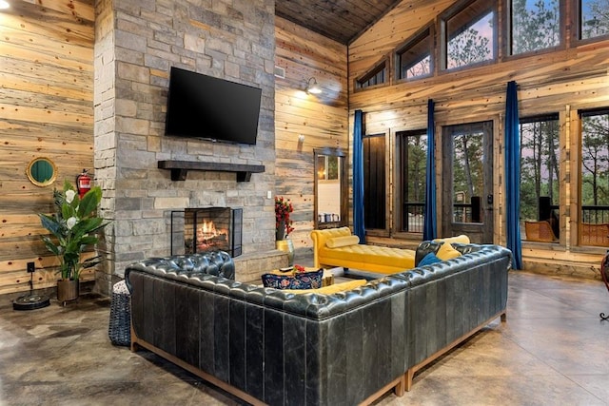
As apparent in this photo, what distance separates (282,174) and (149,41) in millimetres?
3332

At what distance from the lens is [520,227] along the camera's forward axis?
700 centimetres

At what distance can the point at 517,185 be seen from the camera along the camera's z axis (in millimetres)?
6684

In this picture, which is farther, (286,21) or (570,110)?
(286,21)

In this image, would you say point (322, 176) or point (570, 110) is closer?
point (570, 110)

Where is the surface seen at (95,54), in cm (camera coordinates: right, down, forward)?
(-271, -193, 530)

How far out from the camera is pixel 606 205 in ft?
20.7

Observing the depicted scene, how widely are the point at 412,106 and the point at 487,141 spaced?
1.64m

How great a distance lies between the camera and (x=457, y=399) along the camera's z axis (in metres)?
2.60

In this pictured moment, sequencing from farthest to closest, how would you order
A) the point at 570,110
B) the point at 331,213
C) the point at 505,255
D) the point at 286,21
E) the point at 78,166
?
the point at 331,213
the point at 286,21
the point at 570,110
the point at 78,166
the point at 505,255

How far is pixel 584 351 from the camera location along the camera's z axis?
3363 millimetres

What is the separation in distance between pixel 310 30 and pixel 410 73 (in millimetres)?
2196

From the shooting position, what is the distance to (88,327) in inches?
157

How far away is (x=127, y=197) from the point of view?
5074 millimetres

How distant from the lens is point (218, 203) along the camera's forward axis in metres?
6.07

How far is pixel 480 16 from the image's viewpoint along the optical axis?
7.39 m

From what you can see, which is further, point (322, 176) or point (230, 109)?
point (322, 176)

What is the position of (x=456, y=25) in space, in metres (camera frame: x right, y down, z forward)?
(2.86, -3.35, 7.70)

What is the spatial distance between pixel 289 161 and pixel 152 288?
5103 millimetres

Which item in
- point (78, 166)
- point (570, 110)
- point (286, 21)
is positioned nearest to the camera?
point (78, 166)

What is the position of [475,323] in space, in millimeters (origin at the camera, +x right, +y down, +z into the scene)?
(1446, 1023, 3463)

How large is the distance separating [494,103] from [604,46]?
1661 mm

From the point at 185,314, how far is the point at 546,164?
6.45 metres
